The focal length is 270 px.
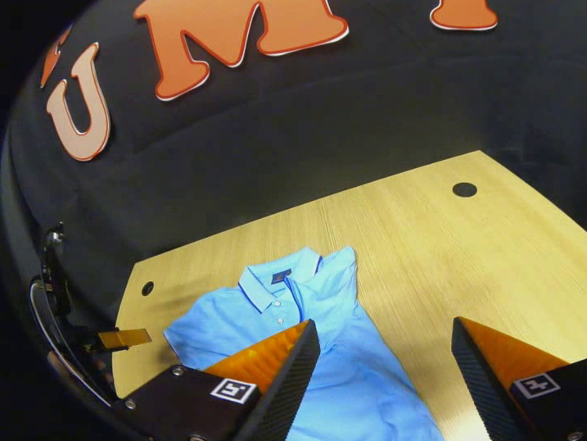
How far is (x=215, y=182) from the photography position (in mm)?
548

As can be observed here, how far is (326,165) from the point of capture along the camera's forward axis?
0.533m

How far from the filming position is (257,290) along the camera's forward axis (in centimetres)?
44.5

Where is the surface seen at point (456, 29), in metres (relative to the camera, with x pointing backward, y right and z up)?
(-0.277, 0.244, 0.389)

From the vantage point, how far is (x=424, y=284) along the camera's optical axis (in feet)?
1.046

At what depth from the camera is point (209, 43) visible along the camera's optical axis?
31.6 centimetres

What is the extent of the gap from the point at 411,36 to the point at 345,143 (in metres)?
0.267

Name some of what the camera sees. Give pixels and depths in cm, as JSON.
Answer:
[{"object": "shirt", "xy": [344, 394], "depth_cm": 24.2}]

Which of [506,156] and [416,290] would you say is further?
[506,156]

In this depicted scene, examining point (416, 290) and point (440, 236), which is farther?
point (440, 236)

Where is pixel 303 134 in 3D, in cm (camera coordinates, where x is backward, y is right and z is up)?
(-47.2, 1.1, 18.2)

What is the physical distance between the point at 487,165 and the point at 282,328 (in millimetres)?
565

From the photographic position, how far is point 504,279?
257mm

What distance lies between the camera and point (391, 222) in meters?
0.446

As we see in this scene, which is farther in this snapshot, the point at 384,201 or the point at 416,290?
the point at 384,201

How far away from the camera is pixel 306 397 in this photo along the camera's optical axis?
0.838ft

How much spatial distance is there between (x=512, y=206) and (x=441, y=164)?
22.9cm

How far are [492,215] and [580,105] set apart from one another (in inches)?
15.99
